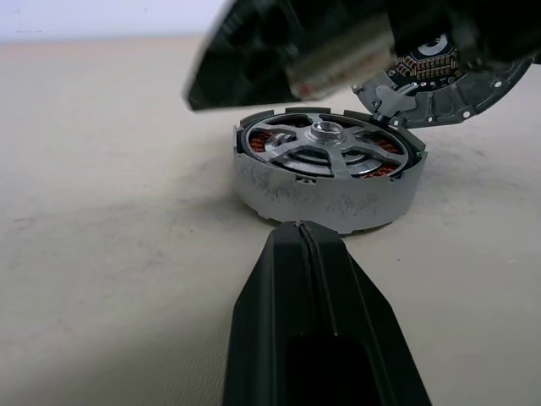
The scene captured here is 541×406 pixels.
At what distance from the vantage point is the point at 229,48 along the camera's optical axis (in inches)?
3.77

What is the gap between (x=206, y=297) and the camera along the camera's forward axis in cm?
11.7

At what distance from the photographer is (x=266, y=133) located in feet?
0.59

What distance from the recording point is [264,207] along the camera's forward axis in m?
0.15

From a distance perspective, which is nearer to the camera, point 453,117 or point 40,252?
point 40,252

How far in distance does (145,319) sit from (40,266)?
0.171 ft

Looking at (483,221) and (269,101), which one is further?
(483,221)

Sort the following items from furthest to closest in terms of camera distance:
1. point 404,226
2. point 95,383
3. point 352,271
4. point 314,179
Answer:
1. point 404,226
2. point 314,179
3. point 95,383
4. point 352,271

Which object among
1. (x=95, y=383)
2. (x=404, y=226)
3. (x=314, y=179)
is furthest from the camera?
(x=404, y=226)

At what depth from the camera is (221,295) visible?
118 millimetres

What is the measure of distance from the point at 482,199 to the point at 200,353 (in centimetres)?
16.9

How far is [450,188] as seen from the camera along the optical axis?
0.19 metres

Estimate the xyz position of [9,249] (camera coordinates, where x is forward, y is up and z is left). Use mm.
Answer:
(133, -19, 106)

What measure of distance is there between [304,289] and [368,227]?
94 mm

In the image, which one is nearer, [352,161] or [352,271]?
[352,271]

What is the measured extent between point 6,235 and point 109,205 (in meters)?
0.04

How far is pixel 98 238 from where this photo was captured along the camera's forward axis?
0.465 ft

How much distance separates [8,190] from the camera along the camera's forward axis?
0.17m

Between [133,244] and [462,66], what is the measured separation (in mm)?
173

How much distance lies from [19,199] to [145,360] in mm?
121

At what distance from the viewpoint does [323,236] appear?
0.08 metres

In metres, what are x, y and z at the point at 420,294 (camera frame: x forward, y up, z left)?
(0.124, -0.034, -0.056)

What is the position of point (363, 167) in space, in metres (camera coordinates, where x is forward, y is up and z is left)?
(0.151, 0.017, -0.042)
